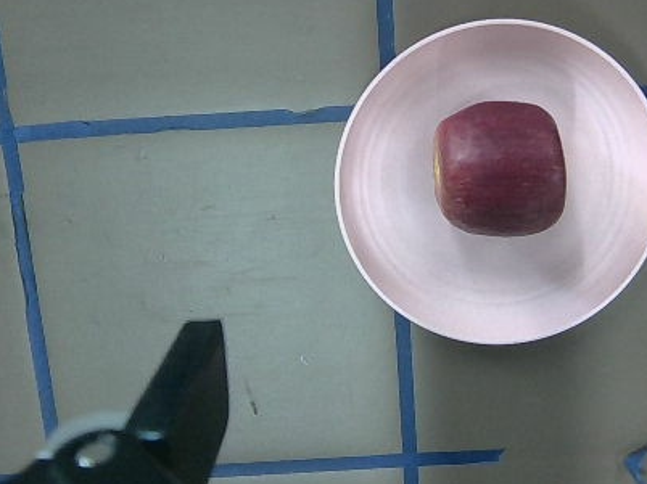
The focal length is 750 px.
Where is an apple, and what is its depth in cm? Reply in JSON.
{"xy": [499, 163], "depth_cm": 38.9}
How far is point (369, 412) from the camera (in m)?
0.505
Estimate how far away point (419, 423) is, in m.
0.506
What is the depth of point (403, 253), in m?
0.473
